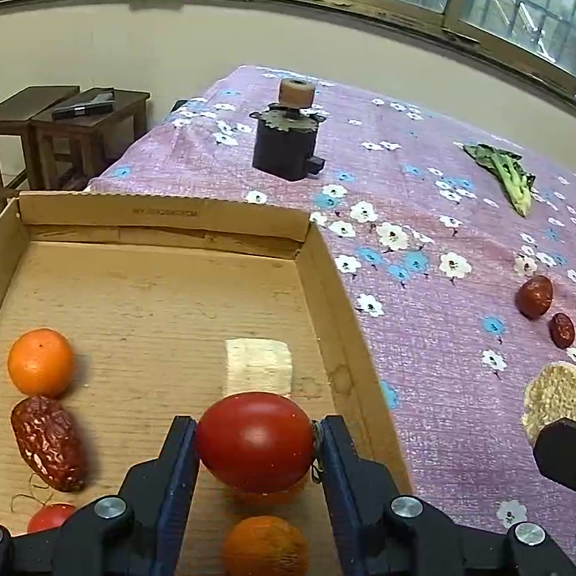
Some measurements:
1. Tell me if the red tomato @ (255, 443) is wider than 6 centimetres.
No
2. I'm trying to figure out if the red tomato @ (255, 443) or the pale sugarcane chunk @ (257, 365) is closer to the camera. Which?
The red tomato
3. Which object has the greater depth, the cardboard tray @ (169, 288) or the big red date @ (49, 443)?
The cardboard tray
